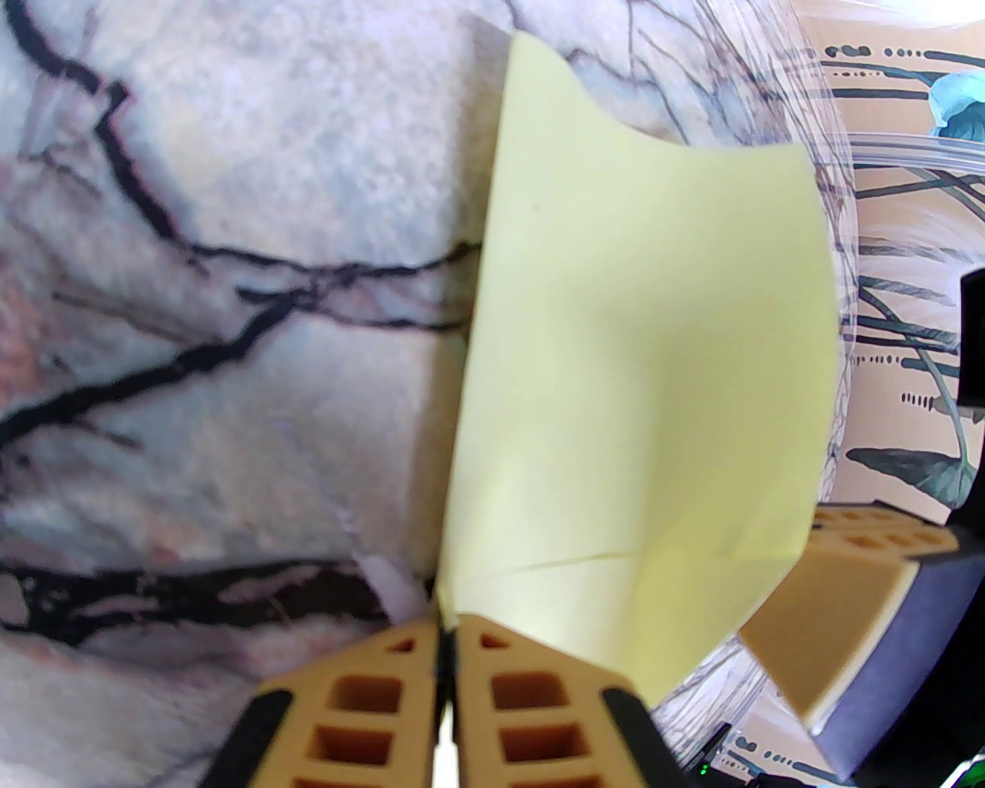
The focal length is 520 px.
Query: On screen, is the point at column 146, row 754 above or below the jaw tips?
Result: below
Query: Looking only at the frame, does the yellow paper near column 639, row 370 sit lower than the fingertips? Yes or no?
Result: no
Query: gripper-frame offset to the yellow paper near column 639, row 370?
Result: 53 mm to the right, 32 mm up, 41 mm forward
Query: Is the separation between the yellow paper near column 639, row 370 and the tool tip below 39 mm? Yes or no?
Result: no
